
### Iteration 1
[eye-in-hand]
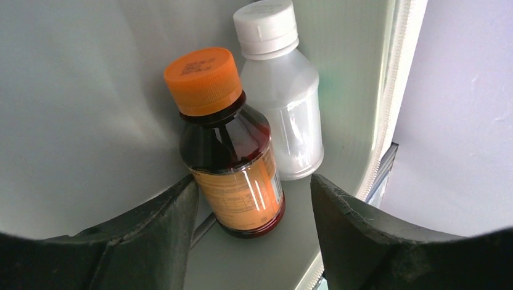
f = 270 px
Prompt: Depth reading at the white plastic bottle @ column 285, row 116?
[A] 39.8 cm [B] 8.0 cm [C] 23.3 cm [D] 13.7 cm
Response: D

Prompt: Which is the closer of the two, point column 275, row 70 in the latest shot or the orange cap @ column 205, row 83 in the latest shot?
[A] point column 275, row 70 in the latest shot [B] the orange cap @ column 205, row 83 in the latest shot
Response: B

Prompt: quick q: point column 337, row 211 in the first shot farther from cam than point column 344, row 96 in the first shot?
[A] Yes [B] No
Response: B


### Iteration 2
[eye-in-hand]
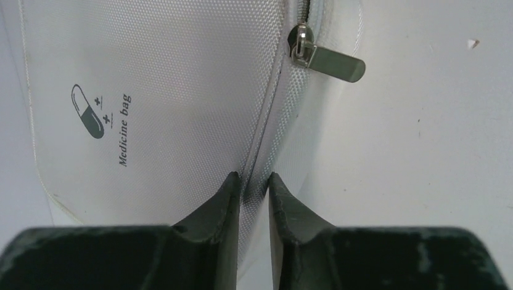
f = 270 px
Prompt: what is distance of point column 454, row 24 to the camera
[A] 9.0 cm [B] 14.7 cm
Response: B

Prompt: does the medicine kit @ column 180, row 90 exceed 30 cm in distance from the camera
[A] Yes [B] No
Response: B

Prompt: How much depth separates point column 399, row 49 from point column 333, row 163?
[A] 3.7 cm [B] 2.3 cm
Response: A

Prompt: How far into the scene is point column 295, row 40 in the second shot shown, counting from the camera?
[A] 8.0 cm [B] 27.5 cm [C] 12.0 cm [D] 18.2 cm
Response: C

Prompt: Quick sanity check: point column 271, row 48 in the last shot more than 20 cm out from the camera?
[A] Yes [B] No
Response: B


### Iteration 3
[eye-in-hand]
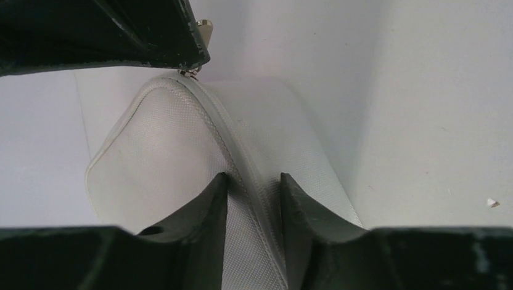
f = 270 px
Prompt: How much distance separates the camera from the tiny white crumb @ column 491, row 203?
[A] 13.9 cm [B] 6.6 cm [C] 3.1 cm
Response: A


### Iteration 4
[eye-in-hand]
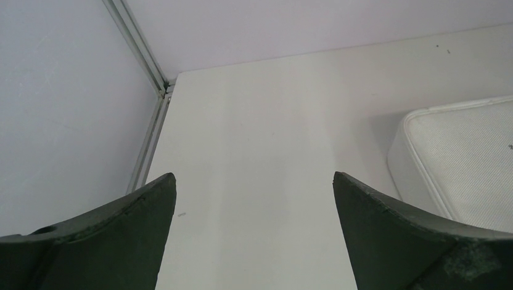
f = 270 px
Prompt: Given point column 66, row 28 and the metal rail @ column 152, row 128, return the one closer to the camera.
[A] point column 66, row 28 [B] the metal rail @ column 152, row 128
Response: A

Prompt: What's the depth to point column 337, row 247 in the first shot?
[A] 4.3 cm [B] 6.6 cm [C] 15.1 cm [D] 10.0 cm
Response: D

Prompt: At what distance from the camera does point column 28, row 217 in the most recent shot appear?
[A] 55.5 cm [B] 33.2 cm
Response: B

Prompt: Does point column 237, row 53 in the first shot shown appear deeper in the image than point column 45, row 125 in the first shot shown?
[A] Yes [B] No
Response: A

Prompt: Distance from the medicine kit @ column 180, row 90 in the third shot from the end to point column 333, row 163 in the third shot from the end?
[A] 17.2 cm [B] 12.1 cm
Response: B

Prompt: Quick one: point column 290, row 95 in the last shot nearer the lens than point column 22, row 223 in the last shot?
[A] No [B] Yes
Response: A

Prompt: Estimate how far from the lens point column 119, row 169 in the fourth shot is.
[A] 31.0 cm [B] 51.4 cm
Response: B

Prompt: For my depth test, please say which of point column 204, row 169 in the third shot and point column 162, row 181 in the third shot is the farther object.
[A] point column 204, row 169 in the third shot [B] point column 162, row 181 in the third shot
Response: B

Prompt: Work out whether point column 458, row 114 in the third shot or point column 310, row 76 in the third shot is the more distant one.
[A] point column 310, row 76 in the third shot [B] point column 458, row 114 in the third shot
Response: A

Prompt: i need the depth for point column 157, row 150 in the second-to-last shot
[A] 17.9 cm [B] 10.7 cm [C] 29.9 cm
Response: A

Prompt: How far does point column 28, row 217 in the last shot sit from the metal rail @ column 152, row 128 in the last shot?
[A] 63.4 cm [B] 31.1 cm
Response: B

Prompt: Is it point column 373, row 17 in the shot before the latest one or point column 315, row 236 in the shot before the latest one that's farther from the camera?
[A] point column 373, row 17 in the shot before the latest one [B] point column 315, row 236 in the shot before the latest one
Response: A

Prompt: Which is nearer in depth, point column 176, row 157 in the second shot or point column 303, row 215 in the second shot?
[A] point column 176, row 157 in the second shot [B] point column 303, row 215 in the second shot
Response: B

